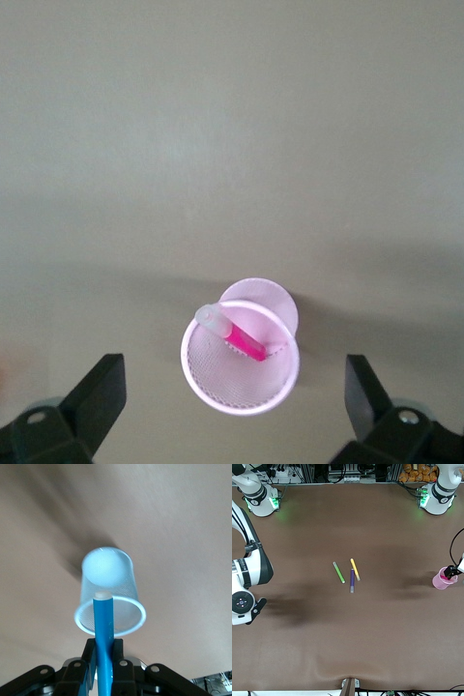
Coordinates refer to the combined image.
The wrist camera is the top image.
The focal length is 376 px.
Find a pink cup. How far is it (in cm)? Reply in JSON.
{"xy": [240, 357], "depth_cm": 35.9}
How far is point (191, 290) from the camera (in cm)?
37.9
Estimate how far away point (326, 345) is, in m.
0.364
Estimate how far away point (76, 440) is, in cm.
9.0
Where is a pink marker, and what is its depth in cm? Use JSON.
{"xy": [232, 333], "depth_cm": 31.4}
